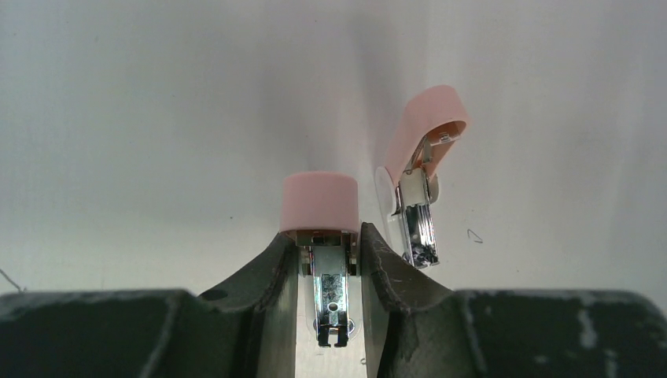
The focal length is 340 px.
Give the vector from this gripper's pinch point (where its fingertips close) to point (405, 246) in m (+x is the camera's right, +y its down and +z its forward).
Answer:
(0.042, 0.014, 0.045)

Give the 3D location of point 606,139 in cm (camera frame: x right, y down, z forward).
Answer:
(17.4, -3.4, 21.6)

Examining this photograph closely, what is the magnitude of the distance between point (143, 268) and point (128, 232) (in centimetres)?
2.0

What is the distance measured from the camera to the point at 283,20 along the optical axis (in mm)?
177

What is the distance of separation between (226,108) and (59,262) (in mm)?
114

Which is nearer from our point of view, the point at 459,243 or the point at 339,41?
the point at 339,41

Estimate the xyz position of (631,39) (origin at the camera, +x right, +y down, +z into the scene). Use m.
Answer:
(0.188, -0.097, 0.214)

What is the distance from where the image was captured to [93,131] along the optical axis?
0.544ft

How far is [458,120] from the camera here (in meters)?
0.13

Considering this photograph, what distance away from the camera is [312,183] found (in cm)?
12.5

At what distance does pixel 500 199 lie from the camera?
20.7 centimetres

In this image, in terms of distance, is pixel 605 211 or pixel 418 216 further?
pixel 605 211

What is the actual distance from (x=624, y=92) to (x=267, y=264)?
25.1cm

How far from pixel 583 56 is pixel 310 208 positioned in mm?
205

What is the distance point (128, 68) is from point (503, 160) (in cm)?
21.2

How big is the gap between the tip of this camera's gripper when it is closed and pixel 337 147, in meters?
0.06

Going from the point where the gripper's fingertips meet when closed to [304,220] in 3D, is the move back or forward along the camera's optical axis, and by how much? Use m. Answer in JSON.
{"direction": "back", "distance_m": 0.029}

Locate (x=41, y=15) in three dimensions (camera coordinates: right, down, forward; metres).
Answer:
(-0.139, -0.083, 0.158)

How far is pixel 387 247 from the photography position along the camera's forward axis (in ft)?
0.38

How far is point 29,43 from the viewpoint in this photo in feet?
0.52

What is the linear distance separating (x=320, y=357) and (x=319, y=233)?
0.10 m

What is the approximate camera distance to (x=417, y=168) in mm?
174

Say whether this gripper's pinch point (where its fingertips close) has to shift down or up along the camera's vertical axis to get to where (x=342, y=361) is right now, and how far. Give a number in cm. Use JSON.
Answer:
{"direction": "down", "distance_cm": 8.2}

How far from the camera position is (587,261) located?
0.726ft
